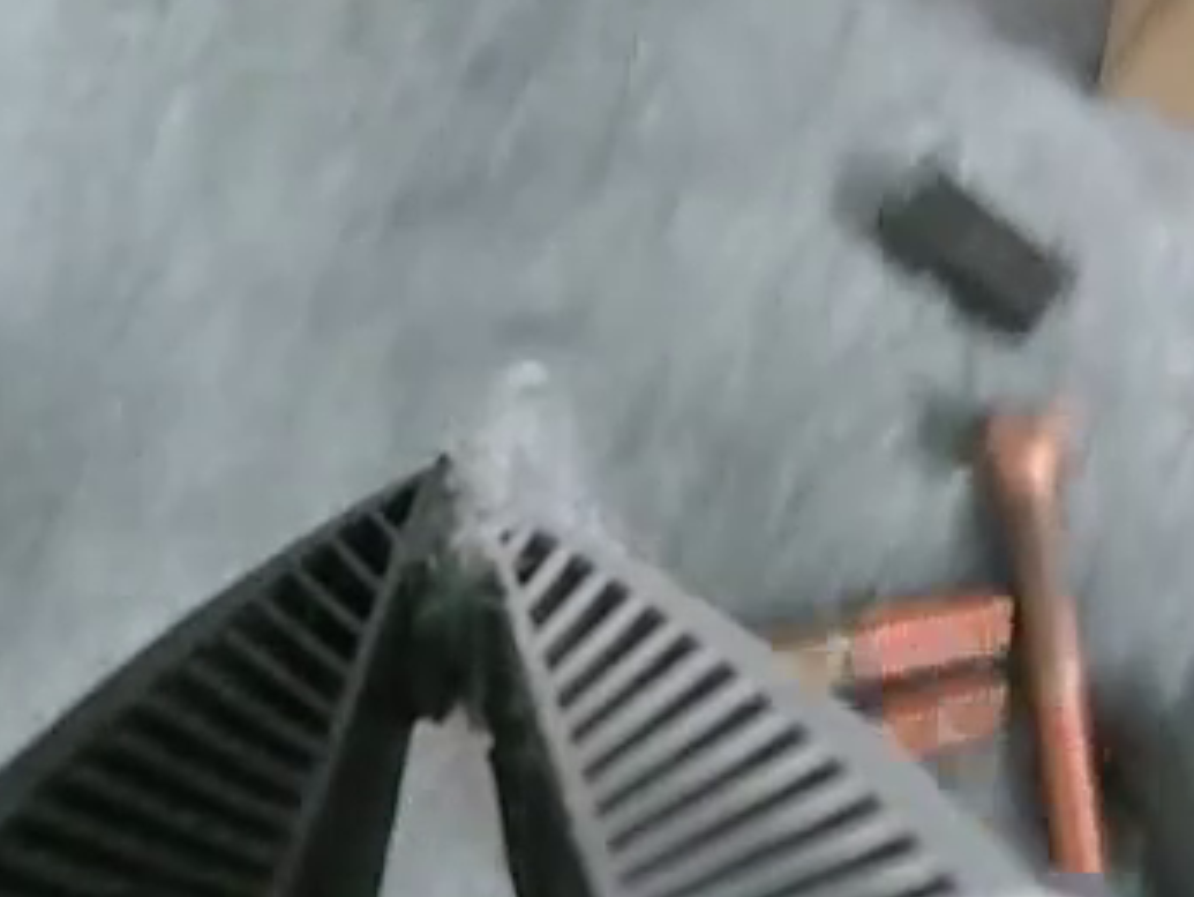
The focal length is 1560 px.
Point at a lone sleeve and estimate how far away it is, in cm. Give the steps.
Position in the image: (967, 244)
Opposite edges: (889, 194), (1046, 308)
Apparent span = sqrt((1046 - 889)^2 + (308 - 194)^2) = 194 px
Actual span ≈ 3.3 cm
Depth = focal length * actual span / apparent span = 1560 * 3.3 / 194 = 26.5 cm
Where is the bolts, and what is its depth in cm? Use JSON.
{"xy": [932, 638], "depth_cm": 24.1}
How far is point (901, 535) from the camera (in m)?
0.25
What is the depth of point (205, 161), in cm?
28.3
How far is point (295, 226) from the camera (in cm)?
27.8
